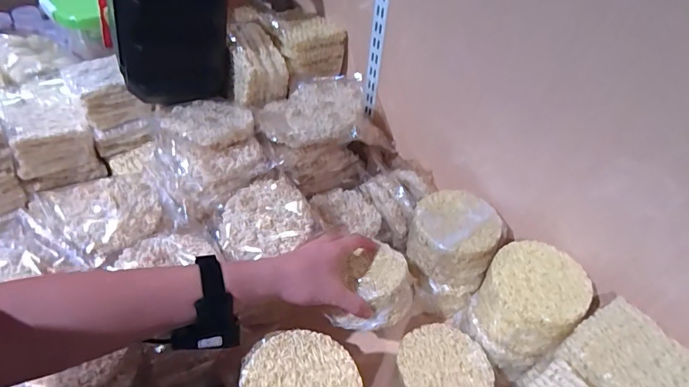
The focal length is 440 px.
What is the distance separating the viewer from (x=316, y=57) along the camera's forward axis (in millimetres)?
737

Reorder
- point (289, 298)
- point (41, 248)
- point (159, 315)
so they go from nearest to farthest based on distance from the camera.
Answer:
point (159, 315)
point (289, 298)
point (41, 248)

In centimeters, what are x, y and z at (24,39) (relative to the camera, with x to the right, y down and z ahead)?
(-73.6, -35.5, 100.6)

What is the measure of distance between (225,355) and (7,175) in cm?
45.8

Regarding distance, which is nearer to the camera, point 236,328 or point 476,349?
point 236,328

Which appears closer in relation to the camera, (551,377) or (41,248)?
(551,377)

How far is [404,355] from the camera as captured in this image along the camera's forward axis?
53.5 centimetres

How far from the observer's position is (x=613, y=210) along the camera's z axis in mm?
486

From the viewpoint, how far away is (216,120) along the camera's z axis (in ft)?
2.010

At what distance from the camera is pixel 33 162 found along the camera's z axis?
2.277 feet

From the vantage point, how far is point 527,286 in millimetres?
518

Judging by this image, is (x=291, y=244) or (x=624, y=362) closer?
(x=624, y=362)

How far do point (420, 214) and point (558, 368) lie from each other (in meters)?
0.241

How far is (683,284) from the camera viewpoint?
0.446 m

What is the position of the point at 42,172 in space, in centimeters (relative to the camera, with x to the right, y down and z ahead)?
(-49.4, -3.4, 71.5)

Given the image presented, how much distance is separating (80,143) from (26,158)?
0.077 m

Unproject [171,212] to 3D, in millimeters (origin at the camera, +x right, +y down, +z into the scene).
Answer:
(-232, 25, 587)

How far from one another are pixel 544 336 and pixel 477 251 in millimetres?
121

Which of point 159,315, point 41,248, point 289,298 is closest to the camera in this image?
point 159,315

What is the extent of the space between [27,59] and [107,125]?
0.346m

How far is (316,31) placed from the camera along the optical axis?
28.64 inches

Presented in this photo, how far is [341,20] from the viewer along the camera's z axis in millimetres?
750

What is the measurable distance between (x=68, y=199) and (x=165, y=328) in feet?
0.930
